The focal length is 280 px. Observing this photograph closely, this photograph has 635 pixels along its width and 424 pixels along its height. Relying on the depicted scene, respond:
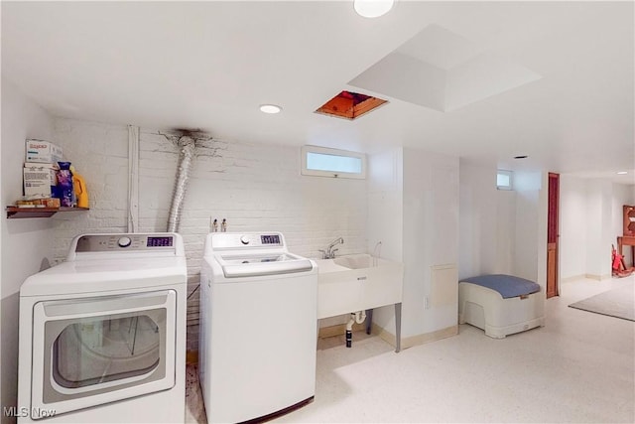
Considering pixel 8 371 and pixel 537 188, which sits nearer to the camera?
pixel 8 371

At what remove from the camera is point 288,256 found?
7.75 ft

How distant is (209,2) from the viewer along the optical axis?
0.94 metres

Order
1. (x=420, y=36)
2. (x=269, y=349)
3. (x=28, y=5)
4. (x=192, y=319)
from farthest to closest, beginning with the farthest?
(x=192, y=319) > (x=269, y=349) > (x=420, y=36) > (x=28, y=5)

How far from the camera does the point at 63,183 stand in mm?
1768

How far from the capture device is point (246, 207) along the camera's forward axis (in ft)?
9.01

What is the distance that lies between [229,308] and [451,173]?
9.13 ft

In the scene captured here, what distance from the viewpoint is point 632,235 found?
21.2 ft

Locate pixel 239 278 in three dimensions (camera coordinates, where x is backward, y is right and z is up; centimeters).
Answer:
(-176, -48, -41)

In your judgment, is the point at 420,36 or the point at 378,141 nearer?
the point at 420,36

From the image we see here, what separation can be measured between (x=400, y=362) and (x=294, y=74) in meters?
2.58

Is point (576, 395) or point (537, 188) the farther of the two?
point (537, 188)

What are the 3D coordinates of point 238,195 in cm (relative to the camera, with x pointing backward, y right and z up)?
(-271, -76, 16)

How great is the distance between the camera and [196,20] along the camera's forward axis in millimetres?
1028

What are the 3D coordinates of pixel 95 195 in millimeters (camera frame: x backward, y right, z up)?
(-2199, -1723, 131)

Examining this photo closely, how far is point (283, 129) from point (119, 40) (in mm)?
1308

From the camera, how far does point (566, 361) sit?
2.65 metres

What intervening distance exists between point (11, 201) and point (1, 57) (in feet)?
2.38

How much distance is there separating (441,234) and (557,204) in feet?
10.3

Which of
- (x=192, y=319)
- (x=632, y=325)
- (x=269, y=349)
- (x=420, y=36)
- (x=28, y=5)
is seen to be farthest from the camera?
(x=632, y=325)

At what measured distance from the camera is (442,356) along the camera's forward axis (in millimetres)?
2752

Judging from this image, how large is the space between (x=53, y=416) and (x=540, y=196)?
5605 millimetres

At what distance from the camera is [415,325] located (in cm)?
300
